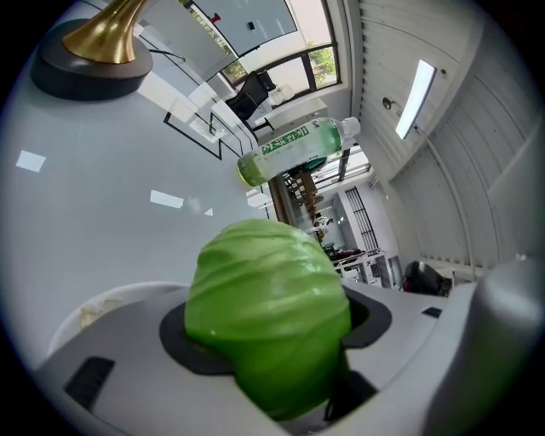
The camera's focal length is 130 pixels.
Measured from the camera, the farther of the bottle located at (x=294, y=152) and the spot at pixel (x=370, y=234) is the spot at pixel (x=370, y=234).
